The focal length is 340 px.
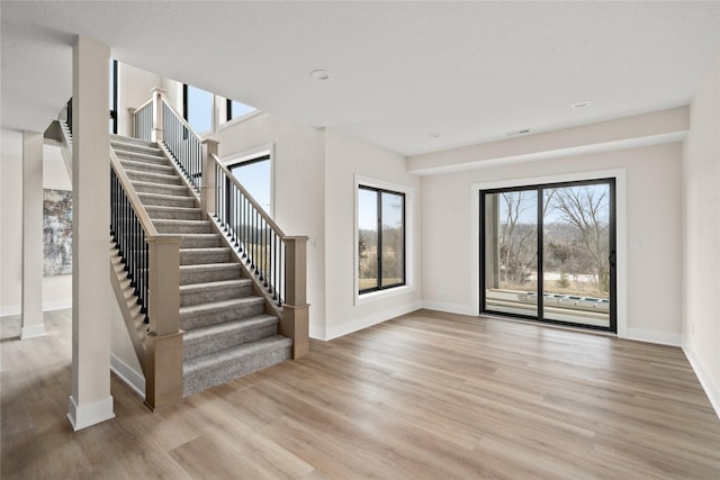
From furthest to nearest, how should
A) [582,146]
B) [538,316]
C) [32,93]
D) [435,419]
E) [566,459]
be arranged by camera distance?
[538,316] → [582,146] → [32,93] → [435,419] → [566,459]

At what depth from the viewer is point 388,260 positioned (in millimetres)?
5719

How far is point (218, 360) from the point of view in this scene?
308 cm

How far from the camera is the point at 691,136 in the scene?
3.52m

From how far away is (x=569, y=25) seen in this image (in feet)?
7.32

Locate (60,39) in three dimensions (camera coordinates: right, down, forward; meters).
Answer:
(-2.04, -1.36, 2.34)

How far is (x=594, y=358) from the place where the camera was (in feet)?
12.1

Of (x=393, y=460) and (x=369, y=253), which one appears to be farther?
(x=369, y=253)

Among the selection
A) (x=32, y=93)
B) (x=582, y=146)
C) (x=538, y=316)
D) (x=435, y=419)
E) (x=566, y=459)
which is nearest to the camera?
(x=566, y=459)

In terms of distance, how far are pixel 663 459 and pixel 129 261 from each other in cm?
431

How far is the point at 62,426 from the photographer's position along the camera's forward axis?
7.73ft

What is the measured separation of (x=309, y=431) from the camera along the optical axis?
2334 mm

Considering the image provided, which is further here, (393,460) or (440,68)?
(440,68)

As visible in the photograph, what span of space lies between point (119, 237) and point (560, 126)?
5.17 m

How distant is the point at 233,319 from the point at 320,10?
298cm

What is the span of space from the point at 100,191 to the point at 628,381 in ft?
15.0

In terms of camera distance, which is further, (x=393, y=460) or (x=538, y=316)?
(x=538, y=316)

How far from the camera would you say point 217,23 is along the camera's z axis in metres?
2.20

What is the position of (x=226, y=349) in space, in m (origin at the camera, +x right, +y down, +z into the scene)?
(-1.30, 1.07, 3.36)

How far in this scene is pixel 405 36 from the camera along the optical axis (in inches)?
92.7

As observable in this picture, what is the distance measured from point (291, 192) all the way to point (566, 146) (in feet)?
11.9

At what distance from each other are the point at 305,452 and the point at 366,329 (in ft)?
9.01

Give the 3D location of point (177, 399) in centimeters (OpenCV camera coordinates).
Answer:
(-144, 126, 271)
